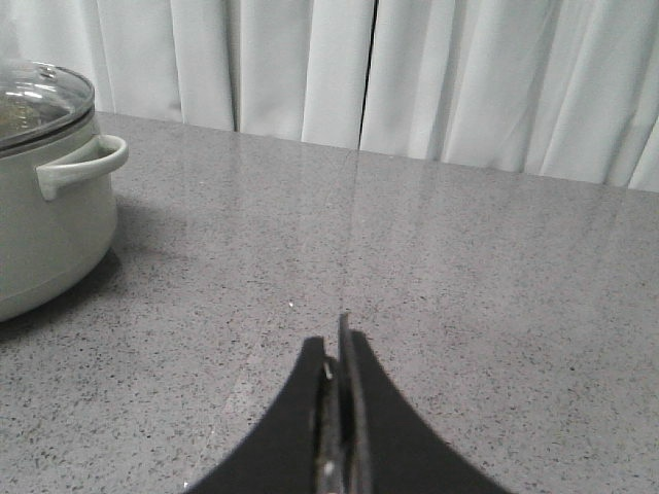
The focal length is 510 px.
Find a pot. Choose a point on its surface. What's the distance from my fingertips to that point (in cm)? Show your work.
Where the fingertips would meet: pixel (339, 374), depth ~ 11.7 cm
Pot: pixel (58, 208), depth ~ 35.7 cm
Ahead = object depth - fingertip depth = 35.7 - 11.7 = 24.0 cm
Right of the fingertips ~ -19.0 cm
Down from the fingertips ~ -5.1 cm
Distance = sqrt(ahead**2 + right**2 + down**2) = sqrt(24.0**2 + (-19.0)**2 + (-5.1)**2) = 31.0 cm
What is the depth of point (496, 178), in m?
0.717
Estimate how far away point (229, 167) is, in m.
0.675
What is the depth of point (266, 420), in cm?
8.0
